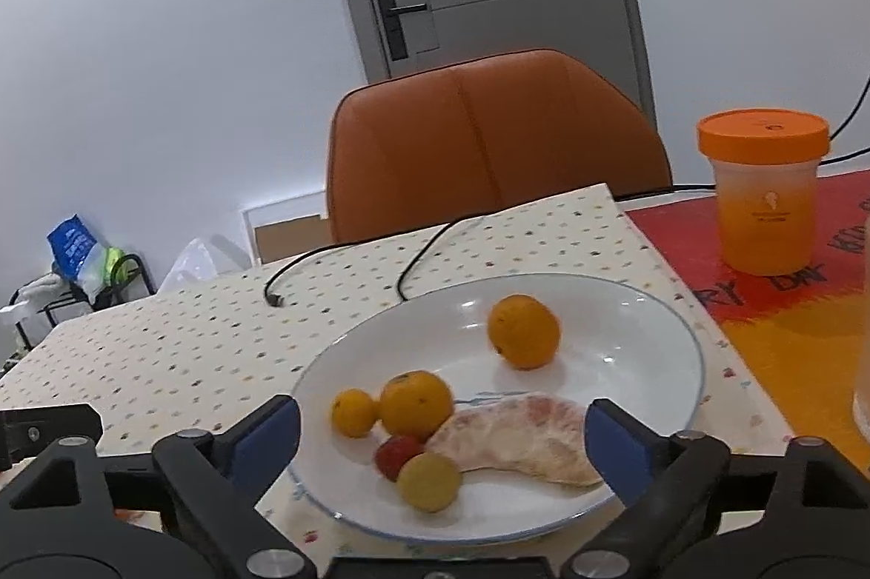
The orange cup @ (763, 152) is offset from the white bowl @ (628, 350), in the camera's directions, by 11.0 centimetres to the right, 12.0 centimetres up and 2.6 centimetres forward.
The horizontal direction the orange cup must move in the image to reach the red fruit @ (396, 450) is left.
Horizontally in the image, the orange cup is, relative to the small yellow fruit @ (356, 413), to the right.
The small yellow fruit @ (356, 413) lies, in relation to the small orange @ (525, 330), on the left side of it in the image.
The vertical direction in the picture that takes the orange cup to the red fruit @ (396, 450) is down.
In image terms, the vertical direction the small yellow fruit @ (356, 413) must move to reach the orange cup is up.
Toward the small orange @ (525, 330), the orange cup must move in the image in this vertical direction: down.
